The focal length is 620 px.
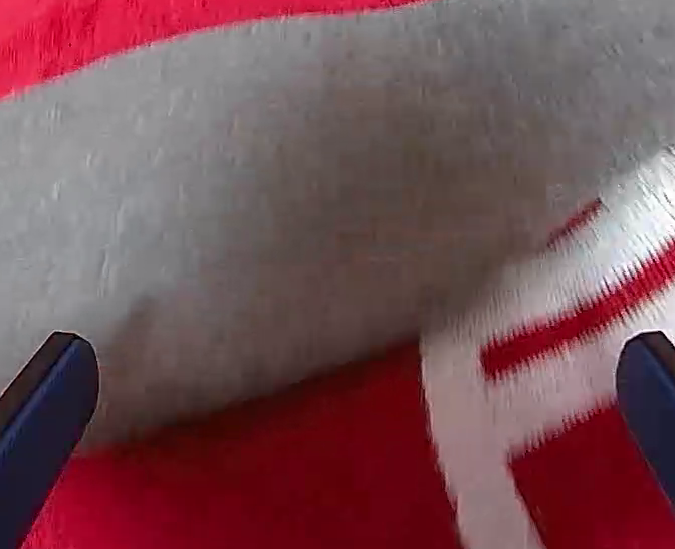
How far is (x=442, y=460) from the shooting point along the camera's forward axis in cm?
11.5

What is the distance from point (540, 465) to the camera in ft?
0.36

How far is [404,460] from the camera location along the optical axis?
117 millimetres

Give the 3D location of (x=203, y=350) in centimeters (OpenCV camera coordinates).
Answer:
(-2.9, 1.7, 13.2)

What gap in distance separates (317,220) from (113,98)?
3.14 inches

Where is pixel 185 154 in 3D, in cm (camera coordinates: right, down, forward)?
(-3.9, -3.0, 15.3)

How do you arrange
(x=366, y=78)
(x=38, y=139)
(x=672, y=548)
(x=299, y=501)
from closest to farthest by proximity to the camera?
(x=672, y=548) < (x=299, y=501) < (x=366, y=78) < (x=38, y=139)

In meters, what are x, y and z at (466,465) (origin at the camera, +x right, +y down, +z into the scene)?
(0.024, 0.037, 0.113)

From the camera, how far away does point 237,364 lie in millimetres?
130

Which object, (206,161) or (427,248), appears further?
(206,161)

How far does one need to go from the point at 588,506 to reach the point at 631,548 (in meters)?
0.01

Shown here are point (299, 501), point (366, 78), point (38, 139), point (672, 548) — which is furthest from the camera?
point (38, 139)

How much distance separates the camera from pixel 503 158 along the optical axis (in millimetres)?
131

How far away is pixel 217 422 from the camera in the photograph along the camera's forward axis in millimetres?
129

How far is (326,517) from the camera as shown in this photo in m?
0.12

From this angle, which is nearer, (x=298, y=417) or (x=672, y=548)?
(x=672, y=548)

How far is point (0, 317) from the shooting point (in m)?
0.15

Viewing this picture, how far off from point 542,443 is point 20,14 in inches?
9.58

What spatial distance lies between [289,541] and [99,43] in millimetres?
168

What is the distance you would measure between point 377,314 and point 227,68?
3.21 inches

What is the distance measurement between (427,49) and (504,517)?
10.9 cm

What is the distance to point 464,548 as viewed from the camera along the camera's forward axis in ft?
0.35

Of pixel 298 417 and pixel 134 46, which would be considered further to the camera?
pixel 134 46
